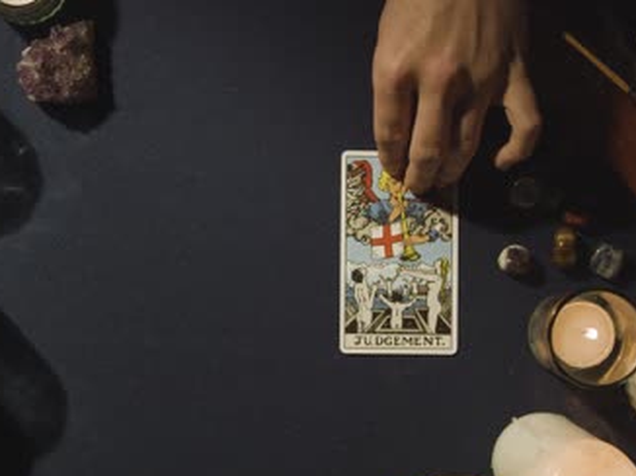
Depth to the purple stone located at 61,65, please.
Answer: 0.666 metres
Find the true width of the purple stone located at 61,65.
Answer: 0.046 metres
